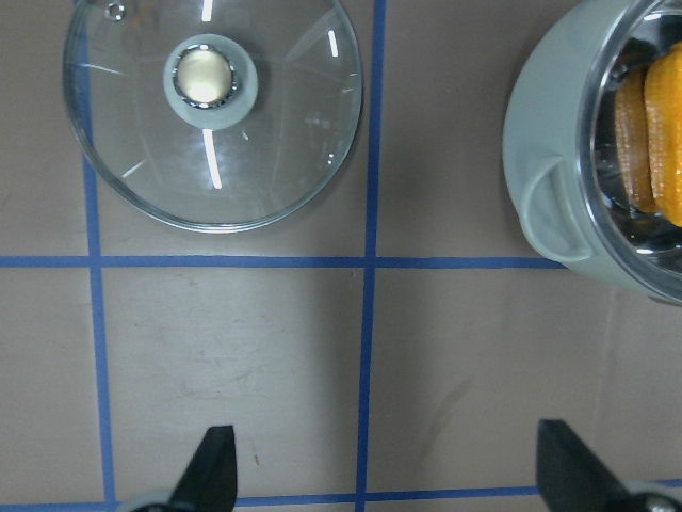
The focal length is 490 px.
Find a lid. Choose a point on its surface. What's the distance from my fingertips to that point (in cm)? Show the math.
Where the fingertips would meet: at (382, 434), depth ≈ 16.0 cm
Lid: at (214, 109), depth ≈ 36.2 cm
Forward = object depth − fingertip depth = 36.2 − 16.0 = 20.2 cm
Right of the fingertips ≈ -10.8 cm
Down from the fingertips ≈ -16.6 cm
Straight-line distance = √(forward² + right² + down²) = √(20.2² + (-10.8)² + (-16.6)²) = 28.3 cm
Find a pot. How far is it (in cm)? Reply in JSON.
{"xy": [562, 173], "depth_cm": 32.0}
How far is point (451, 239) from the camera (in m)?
0.450
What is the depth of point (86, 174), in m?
0.414
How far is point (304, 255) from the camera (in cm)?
44.2
